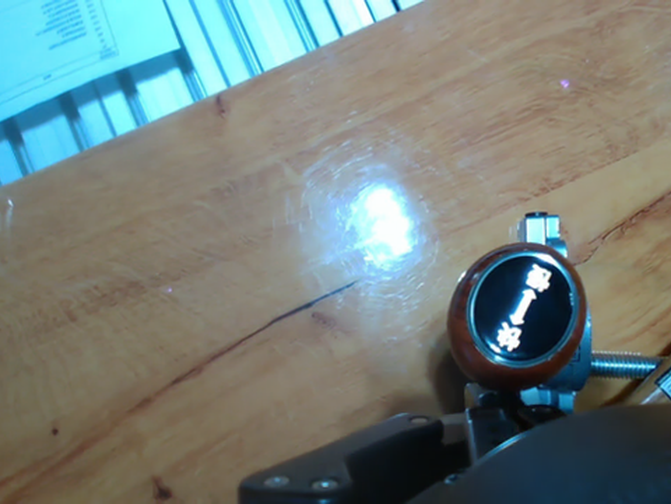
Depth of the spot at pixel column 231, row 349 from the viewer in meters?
0.455
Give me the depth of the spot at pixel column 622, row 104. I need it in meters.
0.446
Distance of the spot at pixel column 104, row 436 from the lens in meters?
0.457
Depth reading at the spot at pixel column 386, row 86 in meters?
0.461
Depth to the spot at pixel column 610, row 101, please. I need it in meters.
0.447
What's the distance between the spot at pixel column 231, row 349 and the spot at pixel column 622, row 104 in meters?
0.332
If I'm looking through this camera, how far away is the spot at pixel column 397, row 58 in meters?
0.462
